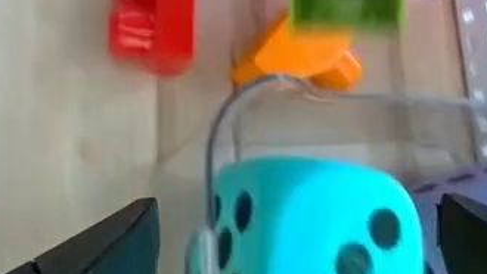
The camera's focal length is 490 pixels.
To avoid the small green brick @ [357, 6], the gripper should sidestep left.
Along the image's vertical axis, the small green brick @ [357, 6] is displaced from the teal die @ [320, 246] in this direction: up.
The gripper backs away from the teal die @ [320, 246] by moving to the left.
